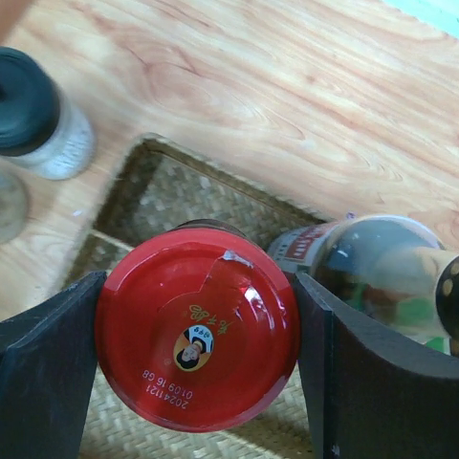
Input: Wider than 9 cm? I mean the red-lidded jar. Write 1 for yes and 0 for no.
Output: 0
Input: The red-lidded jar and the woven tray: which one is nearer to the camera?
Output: the red-lidded jar
